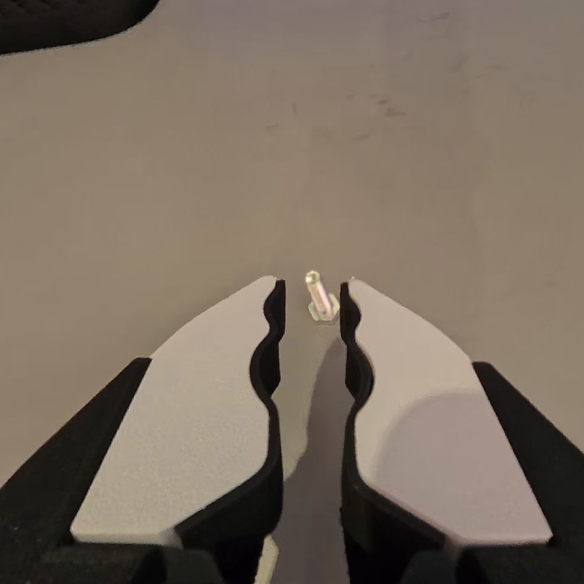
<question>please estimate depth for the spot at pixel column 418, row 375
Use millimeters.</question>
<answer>88</answer>
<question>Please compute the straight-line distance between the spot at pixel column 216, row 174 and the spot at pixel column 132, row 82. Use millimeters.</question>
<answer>122</answer>
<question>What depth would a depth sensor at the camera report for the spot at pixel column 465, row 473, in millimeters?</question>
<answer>68</answer>
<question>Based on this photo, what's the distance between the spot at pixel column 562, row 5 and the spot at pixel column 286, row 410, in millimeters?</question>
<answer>298</answer>
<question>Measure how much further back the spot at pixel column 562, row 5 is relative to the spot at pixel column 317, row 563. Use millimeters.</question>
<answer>121</answer>
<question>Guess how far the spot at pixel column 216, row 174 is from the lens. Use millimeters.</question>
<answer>275</answer>
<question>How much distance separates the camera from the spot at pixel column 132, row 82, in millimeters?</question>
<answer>338</answer>
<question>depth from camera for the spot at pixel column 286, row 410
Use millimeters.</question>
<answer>195</answer>
